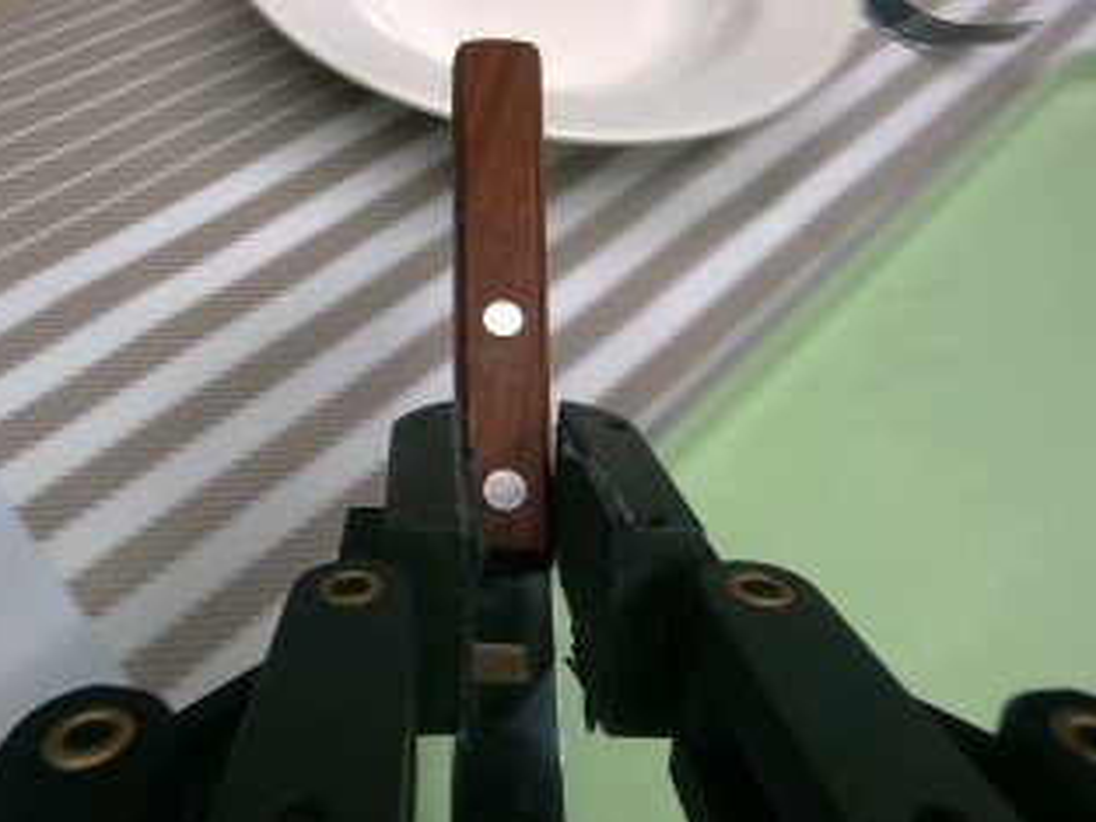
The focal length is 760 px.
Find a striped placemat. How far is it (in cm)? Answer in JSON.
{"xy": [127, 211], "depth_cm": 21.7}
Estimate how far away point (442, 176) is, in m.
0.236
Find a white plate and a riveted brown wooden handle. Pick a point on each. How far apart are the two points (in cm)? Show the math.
White plate: pixel (667, 68), depth: about 25.4 cm
Riveted brown wooden handle: pixel (495, 71), depth: about 11.4 cm
Offset in the image plane: about 9.4 cm
Depth offset = 25.4 - 11.4 = 14.0 cm
Straight-line distance = sqrt(offset in the image plane^2 + depth offset^2) = sqrt(9.4^2 + 14.0^2) = 16.9 cm
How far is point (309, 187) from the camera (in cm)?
22.8
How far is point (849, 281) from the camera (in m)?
0.224
